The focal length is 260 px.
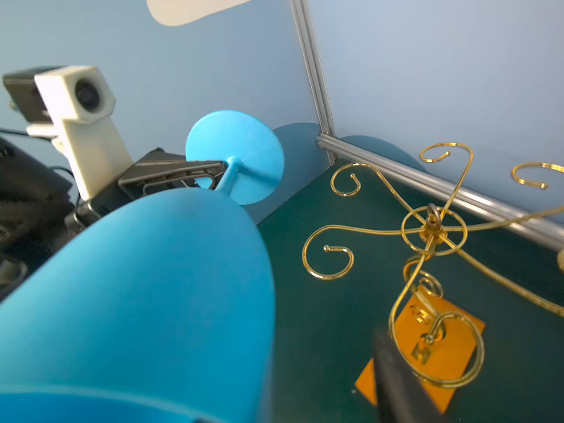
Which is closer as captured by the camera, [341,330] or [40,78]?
[40,78]

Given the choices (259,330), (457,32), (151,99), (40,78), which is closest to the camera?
(259,330)

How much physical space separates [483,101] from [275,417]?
652 millimetres

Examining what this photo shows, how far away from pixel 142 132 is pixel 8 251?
17.90 inches

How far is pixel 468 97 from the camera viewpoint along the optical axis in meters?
0.45

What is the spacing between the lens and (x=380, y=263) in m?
0.59

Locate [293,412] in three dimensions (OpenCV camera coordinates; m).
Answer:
(0.024, 0.325, 0.463)

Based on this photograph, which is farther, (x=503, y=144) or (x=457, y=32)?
(x=503, y=144)

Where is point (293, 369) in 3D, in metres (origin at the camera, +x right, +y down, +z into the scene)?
(0.027, 0.283, 0.510)

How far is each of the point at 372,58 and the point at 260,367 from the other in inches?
26.80

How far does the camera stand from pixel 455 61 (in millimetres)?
436

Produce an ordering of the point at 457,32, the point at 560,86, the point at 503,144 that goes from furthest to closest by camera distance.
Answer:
the point at 503,144, the point at 457,32, the point at 560,86

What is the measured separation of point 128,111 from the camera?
0.62m

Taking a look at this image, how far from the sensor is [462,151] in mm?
520

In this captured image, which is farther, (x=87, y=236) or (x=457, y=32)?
(x=457, y=32)

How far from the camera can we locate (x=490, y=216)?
1.621ft

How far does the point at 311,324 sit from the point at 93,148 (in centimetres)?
47.7

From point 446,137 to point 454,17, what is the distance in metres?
0.22

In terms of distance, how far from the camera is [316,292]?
60.1cm

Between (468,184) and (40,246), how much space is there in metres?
0.72

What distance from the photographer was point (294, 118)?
0.85 metres

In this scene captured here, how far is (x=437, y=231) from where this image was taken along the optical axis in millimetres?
240

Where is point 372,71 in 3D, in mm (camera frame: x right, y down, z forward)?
(227, -324, 604)
